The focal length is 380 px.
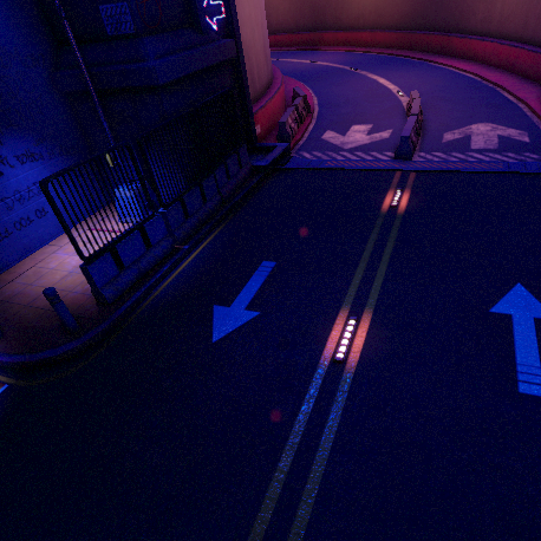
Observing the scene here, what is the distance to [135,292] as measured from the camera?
907 cm

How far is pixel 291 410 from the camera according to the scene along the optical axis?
5.90m

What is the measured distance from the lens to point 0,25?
34.5ft

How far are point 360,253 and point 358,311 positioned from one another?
220 centimetres

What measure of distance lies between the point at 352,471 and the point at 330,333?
2.78m

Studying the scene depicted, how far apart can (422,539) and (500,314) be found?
4507mm

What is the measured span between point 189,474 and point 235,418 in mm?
1060

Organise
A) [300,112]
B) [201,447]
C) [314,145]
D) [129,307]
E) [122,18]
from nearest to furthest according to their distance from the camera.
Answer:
[201,447] → [129,307] → [122,18] → [314,145] → [300,112]

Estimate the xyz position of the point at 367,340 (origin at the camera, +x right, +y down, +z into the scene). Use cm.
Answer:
(184, 134, 691)

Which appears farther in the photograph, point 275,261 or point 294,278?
point 275,261

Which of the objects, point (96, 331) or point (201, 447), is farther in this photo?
point (96, 331)

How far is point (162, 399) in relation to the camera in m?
6.49

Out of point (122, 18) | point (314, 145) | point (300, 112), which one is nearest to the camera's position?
point (122, 18)

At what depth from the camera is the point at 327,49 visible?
41.3 m

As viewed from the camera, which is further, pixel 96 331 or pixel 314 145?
pixel 314 145

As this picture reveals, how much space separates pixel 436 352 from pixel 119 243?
7.16 metres

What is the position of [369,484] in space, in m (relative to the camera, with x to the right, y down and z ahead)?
(1.33, 2.89, 4.72)

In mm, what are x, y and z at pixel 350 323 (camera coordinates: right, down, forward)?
(1585, 1063, 7305)

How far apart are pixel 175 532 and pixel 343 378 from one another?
3.34 m

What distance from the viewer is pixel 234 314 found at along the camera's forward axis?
26.7ft

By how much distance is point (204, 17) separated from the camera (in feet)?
41.6

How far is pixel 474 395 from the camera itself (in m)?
5.60

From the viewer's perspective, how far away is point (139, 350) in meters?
7.65
